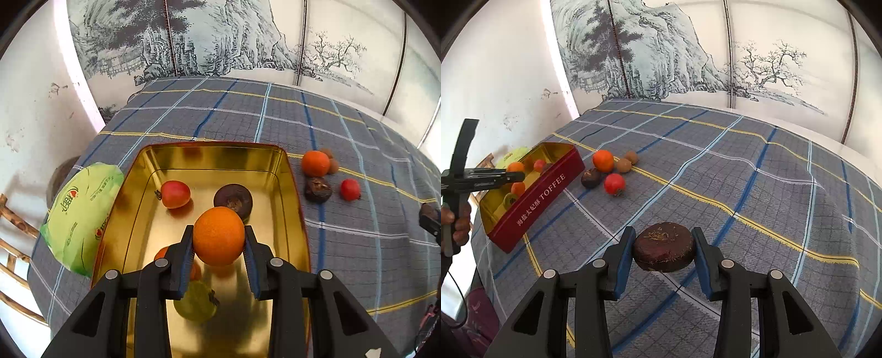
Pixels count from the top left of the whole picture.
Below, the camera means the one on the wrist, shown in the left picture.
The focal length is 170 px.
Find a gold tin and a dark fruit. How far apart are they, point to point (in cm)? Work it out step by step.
Gold tin: pixel (295, 192), depth ~ 15.1 cm
Dark fruit: pixel (233, 198), depth ~ 17.1 cm
Offset in the image plane ~ 5.9 cm
Depth offset = 17.1 - 15.1 = 2.0 cm
Distance = sqrt(offset in the image plane**2 + depth offset**2) = sqrt(5.9**2 + 2.0**2) = 6.2 cm
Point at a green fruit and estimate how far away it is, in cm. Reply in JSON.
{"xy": [196, 301], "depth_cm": 10.9}
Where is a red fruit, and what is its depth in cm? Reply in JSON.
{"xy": [175, 194], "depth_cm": 17.8}
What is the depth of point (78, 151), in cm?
67.8
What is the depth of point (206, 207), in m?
0.198
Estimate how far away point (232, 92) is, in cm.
39.6
